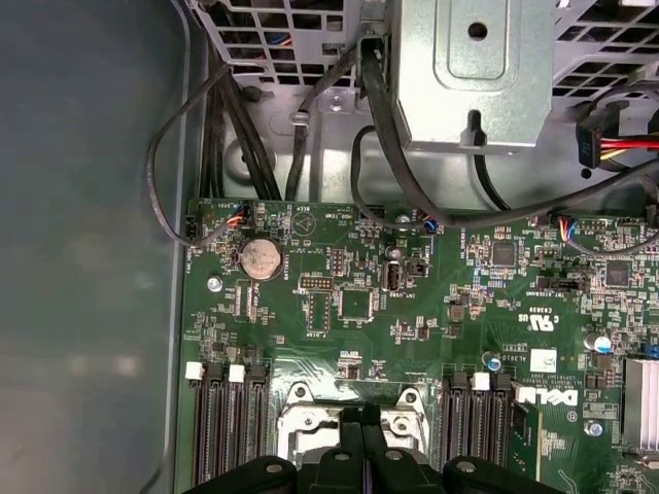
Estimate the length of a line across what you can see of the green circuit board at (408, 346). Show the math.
True span ≈ 23.5 cm
Edges: (181, 345), (645, 348)
Span in the image = sqrt((645 - 181)^2 + (348 - 345)^2) = 464 px
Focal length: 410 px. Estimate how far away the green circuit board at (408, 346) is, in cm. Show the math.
Depth = focal length * true span / span in the image = 410 * 23.5 / 464 = 20.8 cm
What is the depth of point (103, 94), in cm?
13.9
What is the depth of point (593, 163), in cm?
17.5
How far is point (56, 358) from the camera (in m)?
0.121
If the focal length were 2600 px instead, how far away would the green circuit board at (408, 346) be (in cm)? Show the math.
Depth = focal length * true span / span in the image = 2600 * 23.5 / 464 = 131.7 cm
